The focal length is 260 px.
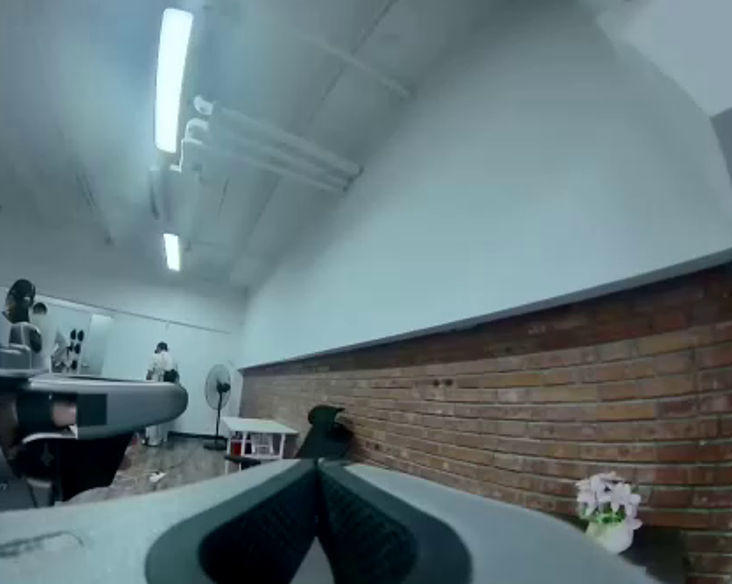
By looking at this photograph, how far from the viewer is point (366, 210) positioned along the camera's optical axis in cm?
188.6

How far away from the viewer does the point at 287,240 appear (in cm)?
349.0

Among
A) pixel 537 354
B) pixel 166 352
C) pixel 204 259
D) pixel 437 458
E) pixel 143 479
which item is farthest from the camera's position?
pixel 204 259

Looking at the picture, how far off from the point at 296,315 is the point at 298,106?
1.853m

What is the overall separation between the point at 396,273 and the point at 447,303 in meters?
0.399

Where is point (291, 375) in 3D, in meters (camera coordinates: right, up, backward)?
(-0.764, -0.866, -2.584)

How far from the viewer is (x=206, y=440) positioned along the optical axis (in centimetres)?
352.3

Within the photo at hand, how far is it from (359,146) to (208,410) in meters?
4.535

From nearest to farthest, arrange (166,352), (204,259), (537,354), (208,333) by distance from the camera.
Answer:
(537,354), (166,352), (204,259), (208,333)

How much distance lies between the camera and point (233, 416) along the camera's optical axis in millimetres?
4036

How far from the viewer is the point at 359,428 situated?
1493 millimetres

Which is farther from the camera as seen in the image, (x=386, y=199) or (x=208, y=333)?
(x=208, y=333)

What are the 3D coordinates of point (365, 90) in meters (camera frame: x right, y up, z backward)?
(0.043, 1.516, -1.807)

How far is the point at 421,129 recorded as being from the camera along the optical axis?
1579 mm

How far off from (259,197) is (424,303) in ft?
7.805

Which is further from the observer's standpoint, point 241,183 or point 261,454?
point 241,183

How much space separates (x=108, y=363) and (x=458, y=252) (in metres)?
5.281

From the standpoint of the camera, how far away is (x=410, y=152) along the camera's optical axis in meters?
1.610

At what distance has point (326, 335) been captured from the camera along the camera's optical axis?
1.883 meters

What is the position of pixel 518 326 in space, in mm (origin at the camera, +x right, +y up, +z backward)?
(580, -117, -966)

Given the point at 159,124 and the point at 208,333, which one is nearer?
the point at 159,124

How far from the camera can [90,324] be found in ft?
10.173

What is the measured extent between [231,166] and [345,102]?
124.1 cm
